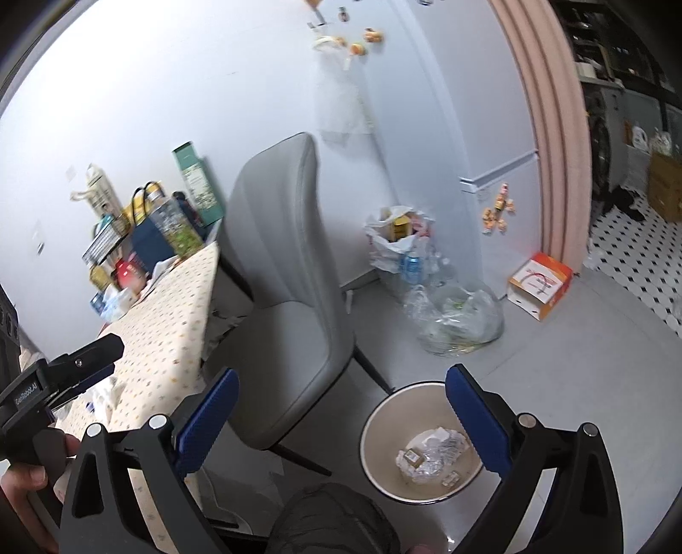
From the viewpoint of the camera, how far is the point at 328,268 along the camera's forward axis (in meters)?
0.51

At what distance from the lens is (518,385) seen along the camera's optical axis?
710mm

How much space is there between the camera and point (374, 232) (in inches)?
43.78

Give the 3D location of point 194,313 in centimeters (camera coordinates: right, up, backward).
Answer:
(-24.9, -3.6, -39.5)

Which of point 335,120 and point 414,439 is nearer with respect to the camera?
point 414,439

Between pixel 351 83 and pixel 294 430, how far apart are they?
1388mm

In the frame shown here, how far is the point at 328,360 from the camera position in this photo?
0.59 meters

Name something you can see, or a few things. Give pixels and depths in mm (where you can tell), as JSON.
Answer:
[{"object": "grey upholstered chair", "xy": [281, 298], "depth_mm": 841}, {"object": "small brown box", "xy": [412, 457], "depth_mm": 537}, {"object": "pink curtain", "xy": [550, 128]}]

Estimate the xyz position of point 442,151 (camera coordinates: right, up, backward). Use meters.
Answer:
(0.317, 0.439, -0.691)

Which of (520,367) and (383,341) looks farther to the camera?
(383,341)

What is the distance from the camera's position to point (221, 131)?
32.84 inches

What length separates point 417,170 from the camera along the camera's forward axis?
87.5 cm

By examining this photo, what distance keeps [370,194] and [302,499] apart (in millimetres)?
1174

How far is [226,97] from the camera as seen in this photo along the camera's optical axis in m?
0.76

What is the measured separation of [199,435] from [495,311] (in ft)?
2.78

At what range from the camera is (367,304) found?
1.33 metres

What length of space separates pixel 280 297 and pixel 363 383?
478mm
